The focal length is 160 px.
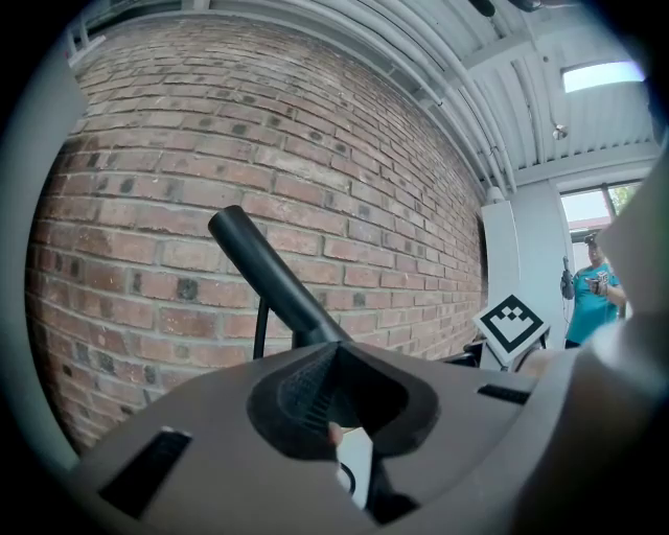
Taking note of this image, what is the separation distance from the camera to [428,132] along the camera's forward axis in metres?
0.758

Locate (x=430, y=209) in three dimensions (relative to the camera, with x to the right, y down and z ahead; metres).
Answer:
(0.409, -0.252, 0.611)

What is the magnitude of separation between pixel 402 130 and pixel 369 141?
33.4cm

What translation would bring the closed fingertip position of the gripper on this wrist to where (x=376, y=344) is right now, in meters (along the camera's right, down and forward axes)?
(0.104, 0.163, 0.299)

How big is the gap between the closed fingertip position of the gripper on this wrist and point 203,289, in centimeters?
26.2

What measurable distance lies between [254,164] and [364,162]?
31.6 cm

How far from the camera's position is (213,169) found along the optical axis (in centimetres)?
23.1

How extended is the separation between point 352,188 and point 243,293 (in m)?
0.360

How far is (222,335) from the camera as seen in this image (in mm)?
232

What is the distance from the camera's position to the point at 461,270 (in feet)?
2.540

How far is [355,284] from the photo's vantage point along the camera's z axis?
383mm

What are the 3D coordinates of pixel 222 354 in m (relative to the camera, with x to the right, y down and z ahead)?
(-0.207, 0.160, 0.228)

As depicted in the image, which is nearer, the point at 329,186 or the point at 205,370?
the point at 205,370

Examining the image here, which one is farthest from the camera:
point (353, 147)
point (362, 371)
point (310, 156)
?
point (353, 147)

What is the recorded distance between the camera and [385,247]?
0.446m

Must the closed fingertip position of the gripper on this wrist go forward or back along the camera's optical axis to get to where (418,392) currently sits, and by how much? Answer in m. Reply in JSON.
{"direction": "back", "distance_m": 0.062}

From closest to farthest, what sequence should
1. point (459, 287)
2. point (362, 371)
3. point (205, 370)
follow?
point (362, 371)
point (205, 370)
point (459, 287)

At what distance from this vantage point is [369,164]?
17.22 inches

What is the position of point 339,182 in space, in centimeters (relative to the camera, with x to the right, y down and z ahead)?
(0.7, -21.7, 37.6)

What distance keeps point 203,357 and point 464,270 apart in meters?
1.189

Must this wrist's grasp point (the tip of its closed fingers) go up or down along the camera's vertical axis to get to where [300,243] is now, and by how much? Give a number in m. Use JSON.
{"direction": "up", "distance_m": 0.101}

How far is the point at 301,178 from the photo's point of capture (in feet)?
1.063

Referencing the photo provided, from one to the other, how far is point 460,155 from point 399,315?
1.818 metres

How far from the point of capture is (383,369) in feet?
0.226

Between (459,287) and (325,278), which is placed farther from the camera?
(459,287)

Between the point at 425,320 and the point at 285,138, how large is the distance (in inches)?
28.89

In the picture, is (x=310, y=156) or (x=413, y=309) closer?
(x=310, y=156)
